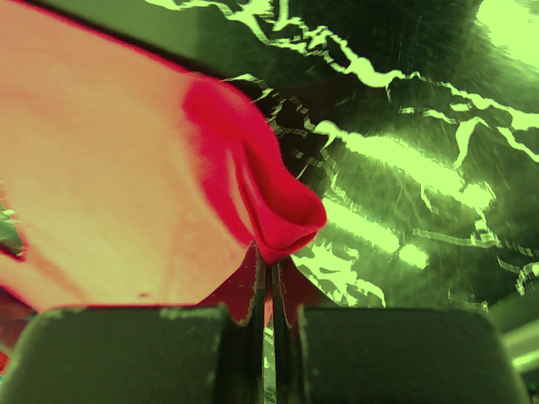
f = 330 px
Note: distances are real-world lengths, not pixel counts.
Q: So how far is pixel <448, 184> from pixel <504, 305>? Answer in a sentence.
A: That's roughly 3.6 inches.
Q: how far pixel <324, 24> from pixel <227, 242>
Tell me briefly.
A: 6.2 inches or so.
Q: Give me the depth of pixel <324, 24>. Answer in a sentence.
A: The depth is 5.3 inches.
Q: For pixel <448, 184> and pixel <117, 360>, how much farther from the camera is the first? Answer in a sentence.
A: That's about 4.9 inches.
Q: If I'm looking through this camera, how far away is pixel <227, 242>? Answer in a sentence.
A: The depth is 9.5 inches.
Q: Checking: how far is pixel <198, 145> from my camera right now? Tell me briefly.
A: Roughly 7.7 inches.
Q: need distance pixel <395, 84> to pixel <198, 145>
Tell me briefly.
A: Somewhere around 4.4 inches.
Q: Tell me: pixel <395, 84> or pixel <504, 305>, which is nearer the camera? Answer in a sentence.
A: Pixel <395, 84> is the nearer one.
